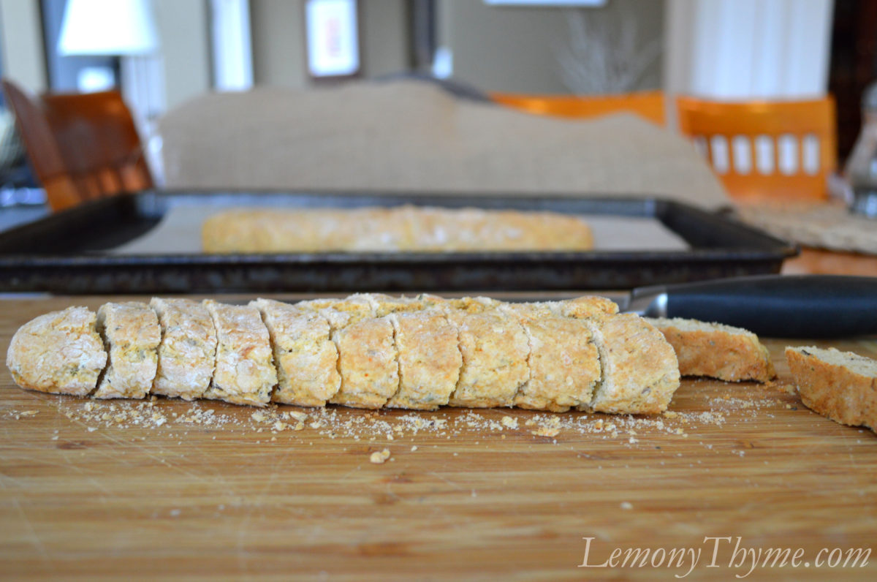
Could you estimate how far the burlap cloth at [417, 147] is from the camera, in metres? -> I'd estimate 0.799 metres.
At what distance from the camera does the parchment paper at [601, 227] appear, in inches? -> The camera is 25.6 inches from the parchment paper at [601, 227].
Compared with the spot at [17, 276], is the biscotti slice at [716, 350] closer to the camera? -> Yes.
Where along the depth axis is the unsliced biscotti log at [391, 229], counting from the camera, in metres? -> 0.595 metres from the camera.
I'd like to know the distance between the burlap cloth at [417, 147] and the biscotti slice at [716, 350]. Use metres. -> Just about 0.420 metres.
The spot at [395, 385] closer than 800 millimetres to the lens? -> Yes.
